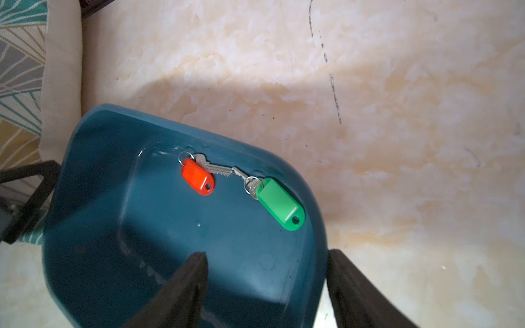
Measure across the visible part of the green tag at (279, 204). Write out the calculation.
True span ≈ 2.2 cm
Edge pixels: (270, 213), (290, 195)
Apparent span = √((290 − 270)² + (213 − 195)²) = 27 px
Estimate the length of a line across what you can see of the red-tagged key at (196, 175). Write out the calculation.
True span ≈ 2.3 cm
Edge pixels: (189, 185), (203, 168)
Apparent span = √((203 − 189)² + (185 − 168)²) = 22 px
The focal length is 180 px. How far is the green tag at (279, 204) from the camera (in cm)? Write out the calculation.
Depth = focal length × true span / apparent span = 180 × 2.2 / 27 = 14.7 cm
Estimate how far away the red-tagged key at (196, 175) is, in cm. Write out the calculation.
Depth = focal length × true span / apparent span = 180 × 2.3 / 22 = 18.8 cm
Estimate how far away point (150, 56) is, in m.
0.252
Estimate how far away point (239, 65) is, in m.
0.196
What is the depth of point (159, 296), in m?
0.068
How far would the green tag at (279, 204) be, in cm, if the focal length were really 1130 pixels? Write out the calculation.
Depth = focal length × true span / apparent span = 1130 × 2.2 / 27 = 92.1 cm
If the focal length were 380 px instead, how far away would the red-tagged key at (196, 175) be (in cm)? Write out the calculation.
Depth = focal length × true span / apparent span = 380 × 2.3 / 22 = 39.7 cm
